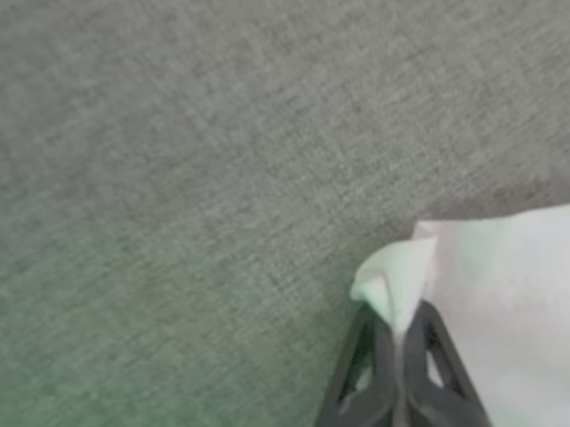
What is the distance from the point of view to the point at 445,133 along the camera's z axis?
0.416 ft

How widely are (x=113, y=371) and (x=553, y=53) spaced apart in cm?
12.7

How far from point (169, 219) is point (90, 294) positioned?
21 millimetres

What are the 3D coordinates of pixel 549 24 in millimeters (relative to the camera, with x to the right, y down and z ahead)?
(68, -50, 133)

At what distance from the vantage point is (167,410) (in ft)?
0.376

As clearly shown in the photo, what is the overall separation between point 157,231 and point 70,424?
0.132ft

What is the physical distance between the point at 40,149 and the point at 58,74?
0.016 m

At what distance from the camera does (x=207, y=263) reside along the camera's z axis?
119 mm

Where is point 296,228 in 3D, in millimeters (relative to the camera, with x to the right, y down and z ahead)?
(3, 3, 121)

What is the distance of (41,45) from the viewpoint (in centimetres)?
12.4

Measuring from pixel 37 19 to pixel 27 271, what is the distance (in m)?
0.052

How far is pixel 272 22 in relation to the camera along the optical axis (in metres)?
0.128

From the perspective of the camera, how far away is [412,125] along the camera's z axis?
126 mm

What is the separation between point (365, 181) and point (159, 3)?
59 mm

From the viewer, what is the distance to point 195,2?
0.128 meters

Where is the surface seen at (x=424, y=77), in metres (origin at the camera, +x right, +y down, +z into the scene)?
(0.033, -0.033, 0.129)

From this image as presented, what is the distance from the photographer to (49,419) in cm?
11.3

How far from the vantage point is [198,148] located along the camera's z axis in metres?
0.123
